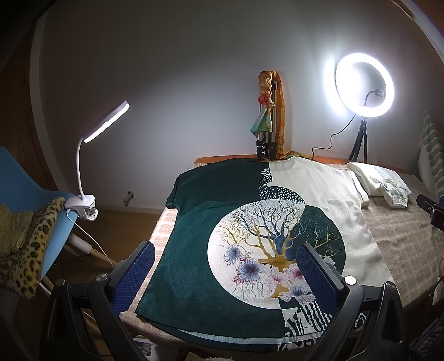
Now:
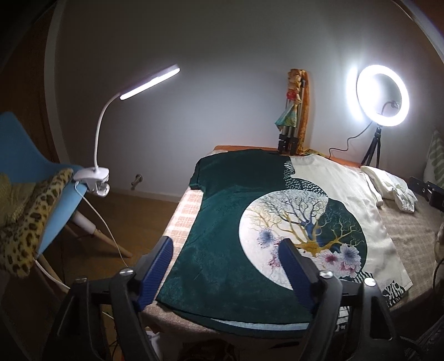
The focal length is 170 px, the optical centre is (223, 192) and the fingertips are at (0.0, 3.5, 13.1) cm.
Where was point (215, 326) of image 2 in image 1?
[182, 336]
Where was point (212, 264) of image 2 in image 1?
[181, 281]
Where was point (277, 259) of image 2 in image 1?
[241, 275]
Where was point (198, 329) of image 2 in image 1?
[169, 338]
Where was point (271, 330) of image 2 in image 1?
[231, 342]
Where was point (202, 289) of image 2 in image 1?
[171, 304]
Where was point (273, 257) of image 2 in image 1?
[237, 274]
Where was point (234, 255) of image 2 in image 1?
[201, 272]
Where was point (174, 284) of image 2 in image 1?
[149, 299]
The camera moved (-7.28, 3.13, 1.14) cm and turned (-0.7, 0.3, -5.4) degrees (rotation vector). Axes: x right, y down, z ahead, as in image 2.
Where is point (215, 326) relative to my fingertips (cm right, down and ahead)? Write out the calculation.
In image 1: (182, 336)
Lens distortion: too large to triangulate
Depth by eye: about 17.2 cm
Right of the camera: about -1.1 cm
Down from the camera: about 17.6 cm
From the fingertips = (right, down, depth) - fingertips = (-1.1, 17.6, 17.2) - (0.0, 3.5, 13.1) = (-1.1, 14.1, 4.1) cm
Between the fingers? no
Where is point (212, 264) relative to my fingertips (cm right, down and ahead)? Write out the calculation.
In image 1: (181, 281)
Lens distortion: too large to triangulate
Depth by eye: about 25.5 cm
Right of the camera: about -1.8 cm
Down from the camera: about 11.4 cm
From the fingertips = (right, down, depth) - fingertips = (-1.8, 11.4, 25.5) - (0.0, 3.5, 13.1) = (-1.8, 7.9, 12.4) cm
Between the fingers? no
